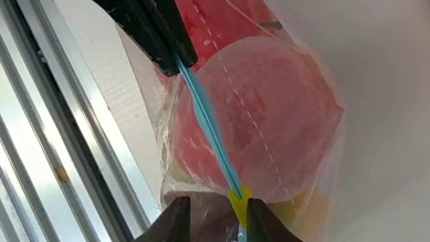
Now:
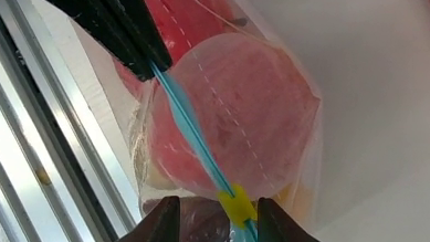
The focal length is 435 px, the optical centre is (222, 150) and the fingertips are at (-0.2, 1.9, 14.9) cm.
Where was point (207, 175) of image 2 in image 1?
[222, 173]
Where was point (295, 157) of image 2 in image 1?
[313, 164]
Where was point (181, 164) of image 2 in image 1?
[200, 159]
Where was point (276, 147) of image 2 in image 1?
[294, 152]
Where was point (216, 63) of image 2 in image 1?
[241, 65]
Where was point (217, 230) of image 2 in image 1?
[226, 228]
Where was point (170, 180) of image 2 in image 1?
[189, 174]
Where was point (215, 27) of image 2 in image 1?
[244, 29]
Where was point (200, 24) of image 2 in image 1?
[230, 26]
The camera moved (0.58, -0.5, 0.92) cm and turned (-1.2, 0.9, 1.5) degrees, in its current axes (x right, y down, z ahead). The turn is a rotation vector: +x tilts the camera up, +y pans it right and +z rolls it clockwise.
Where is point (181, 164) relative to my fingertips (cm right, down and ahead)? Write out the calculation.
In image 1: (200, 159)
Lens distortion: small
Without the rotation = (200, 159) rotated by (1.2, -0.9, -1.5) degrees = (193, 151)
Disparity in y = 151 - 164 = -13 px
Pixels from centre = 151 - 150 = 1 px
Depth = (focal length · move down - pixels from centre · move ahead) / disparity = (435 · (-0.5) - 1 · 0.92) / (-13) = (-217.5 - 0.92) / (-13) = -218.42 / (-13) = 16.8 cm
Right of the camera = (x - centre x) · depth / focal length = (181 - 222) · 16.8 / 435 = -1.6 cm
Down from the camera = (y - centre y) · depth / focal length = (164 - 150) · 16.8 / 435 = 0.5 cm
Offset = (right, down, depth) - fingertips = (-1.6, 0.5, 16.8) - (-0.2, 1.9, 14.9) = (-1.4, -1.4, 1.9) cm
Between the fingers? no
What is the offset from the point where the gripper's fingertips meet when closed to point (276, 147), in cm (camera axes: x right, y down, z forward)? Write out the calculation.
In image 1: (294, 152)
Lens distortion: small
Without the rotation = (294, 152) rotated by (1.2, -0.9, -1.5) degrees = (287, 141)
Disparity in x = 287 - 276 = 11 px
Pixels from centre = 287 - 222 = 65 px
Depth = (focal length · move right - pixels from centre · move ahead) / disparity = (435 · 0.58 - 65 · 0.92) / 11 = (252.3 - 59.8) / 11 = 192.5 / 11 = 17.5 cm
Right of the camera = (x - centre x) · depth / focal length = (276 - 222) · 17.5 / 435 = 2.2 cm
Down from the camera = (y - centre y) · depth / focal length = (147 - 150) · 17.5 / 435 = -0.1 cm
Offset = (right, down, depth) - fingertips = (2.2, -0.1, 17.5) - (-0.2, 1.9, 14.9) = (2.4, -2.0, 2.6) cm
Between the fingers? no
